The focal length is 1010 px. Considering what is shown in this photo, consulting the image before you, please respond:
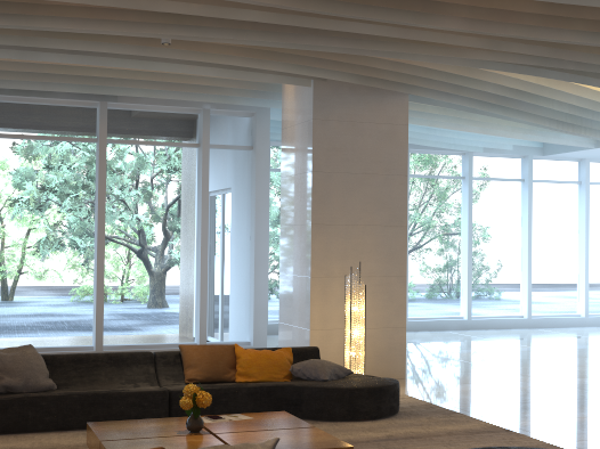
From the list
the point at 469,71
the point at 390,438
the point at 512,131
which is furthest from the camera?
the point at 512,131

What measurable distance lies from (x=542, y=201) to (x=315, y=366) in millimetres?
11870

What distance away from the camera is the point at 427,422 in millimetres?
9204

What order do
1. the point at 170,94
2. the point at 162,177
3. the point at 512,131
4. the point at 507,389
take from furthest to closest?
the point at 512,131 > the point at 162,177 > the point at 170,94 > the point at 507,389

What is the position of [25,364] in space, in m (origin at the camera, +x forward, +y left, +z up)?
(9.24, 2.41, -1.24)

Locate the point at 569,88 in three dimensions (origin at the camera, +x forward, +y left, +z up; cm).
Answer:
(1409, -383, 194)

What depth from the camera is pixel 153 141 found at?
46.1 feet

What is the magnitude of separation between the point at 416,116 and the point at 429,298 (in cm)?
541

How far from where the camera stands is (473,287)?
20.0 meters

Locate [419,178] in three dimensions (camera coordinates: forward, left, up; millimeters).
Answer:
(19623, -2328, 902)

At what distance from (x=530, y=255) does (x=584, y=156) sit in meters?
2.32

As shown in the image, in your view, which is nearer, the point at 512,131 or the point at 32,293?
the point at 32,293

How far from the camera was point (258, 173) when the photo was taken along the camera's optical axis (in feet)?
47.1

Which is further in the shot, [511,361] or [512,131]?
[512,131]

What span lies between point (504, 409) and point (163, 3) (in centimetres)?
509

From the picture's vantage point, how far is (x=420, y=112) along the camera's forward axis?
50.3ft

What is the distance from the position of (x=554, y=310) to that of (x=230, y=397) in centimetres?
1268

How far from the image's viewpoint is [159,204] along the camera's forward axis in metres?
14.2

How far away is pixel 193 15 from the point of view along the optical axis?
30.1ft

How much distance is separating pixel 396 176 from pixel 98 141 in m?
4.11

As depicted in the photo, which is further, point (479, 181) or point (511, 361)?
point (479, 181)

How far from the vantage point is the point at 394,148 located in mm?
12372

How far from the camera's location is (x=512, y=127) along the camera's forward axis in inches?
666
